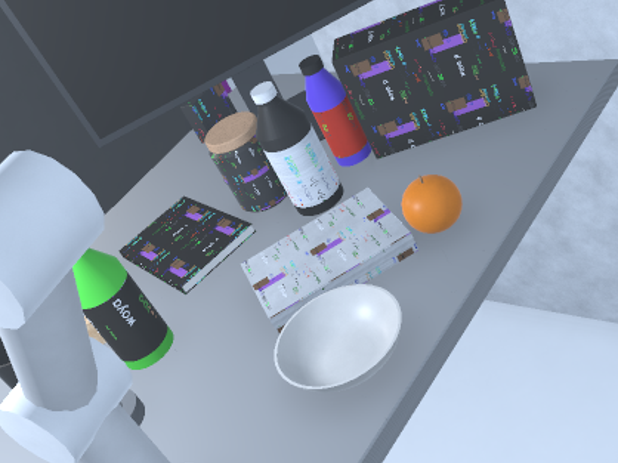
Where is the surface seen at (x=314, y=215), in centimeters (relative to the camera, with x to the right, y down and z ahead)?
(0.7, -2.1, 106.2)

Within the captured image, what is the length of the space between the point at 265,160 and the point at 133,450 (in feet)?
1.660

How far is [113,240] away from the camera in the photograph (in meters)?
1.247

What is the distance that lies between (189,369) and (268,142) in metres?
0.289

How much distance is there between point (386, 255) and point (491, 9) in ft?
1.049

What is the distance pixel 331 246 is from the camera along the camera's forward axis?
945 mm

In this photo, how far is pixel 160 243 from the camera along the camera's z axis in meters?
1.150

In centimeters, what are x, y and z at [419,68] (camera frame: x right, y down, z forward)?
(13.7, -20.3, 101.3)

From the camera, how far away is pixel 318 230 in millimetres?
982

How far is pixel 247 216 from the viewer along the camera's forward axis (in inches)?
44.54

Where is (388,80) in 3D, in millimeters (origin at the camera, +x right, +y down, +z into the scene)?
(100, -190, 1026)

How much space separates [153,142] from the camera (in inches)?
61.53

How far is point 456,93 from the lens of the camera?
1031mm

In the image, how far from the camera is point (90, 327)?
102.5cm

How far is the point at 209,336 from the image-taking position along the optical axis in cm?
96.0
